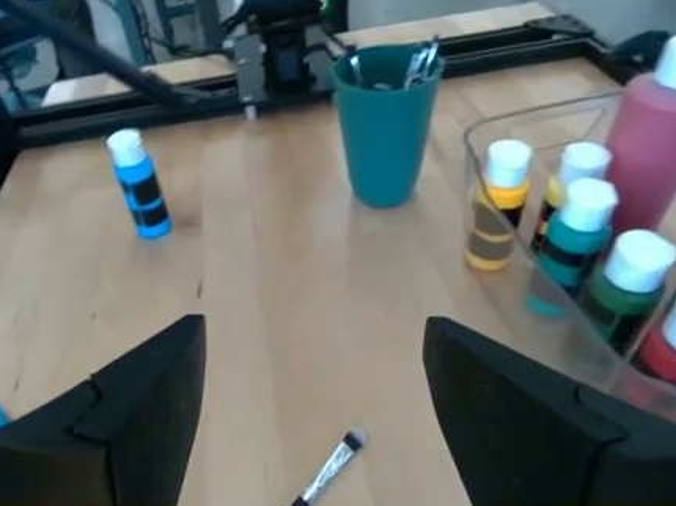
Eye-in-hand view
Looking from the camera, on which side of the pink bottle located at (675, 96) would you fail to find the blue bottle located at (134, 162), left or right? Right
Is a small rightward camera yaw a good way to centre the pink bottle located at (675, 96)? Yes
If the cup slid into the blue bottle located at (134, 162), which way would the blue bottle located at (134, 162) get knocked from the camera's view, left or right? Left
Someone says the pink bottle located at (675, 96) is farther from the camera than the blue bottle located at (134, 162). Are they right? No
